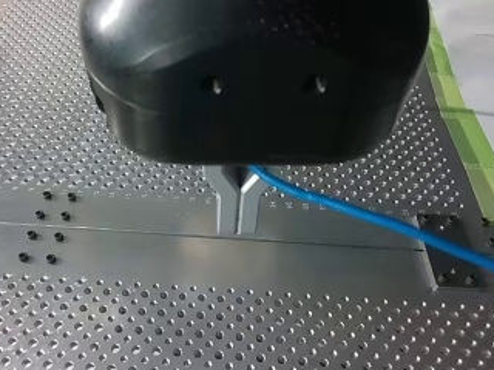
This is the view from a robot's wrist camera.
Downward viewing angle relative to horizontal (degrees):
47
